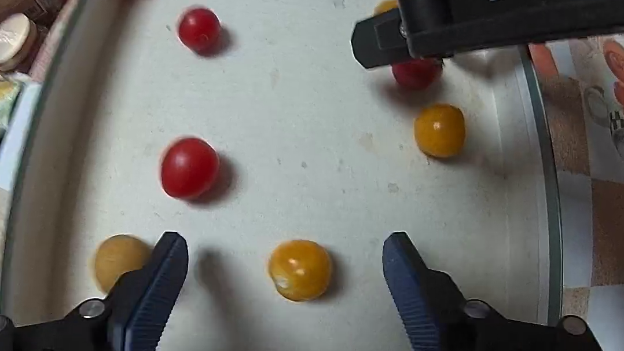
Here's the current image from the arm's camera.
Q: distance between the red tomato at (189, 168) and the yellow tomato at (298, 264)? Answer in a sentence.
The distance from the red tomato at (189, 168) to the yellow tomato at (298, 264) is 0.051 metres.
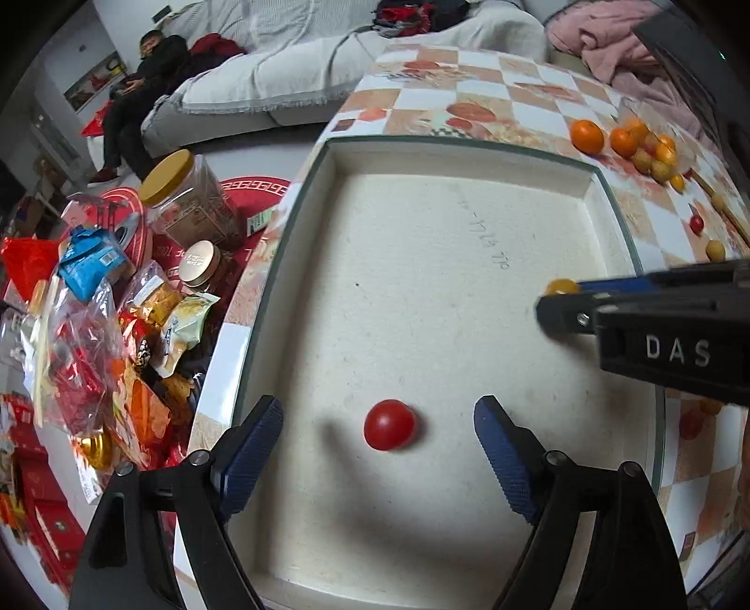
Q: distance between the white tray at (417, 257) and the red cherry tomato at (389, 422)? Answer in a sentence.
The distance from the white tray at (417, 257) to the red cherry tomato at (389, 422) is 0.097 metres.
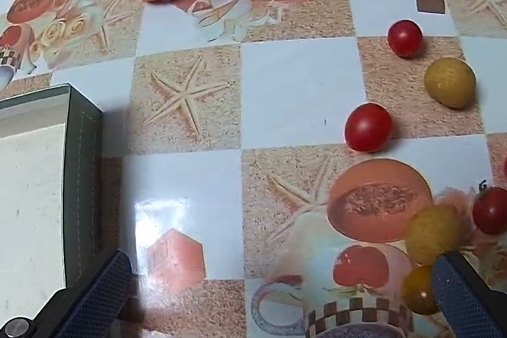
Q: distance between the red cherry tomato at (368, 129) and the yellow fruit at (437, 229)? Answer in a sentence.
The distance from the red cherry tomato at (368, 129) to the yellow fruit at (437, 229) is 0.055 metres.
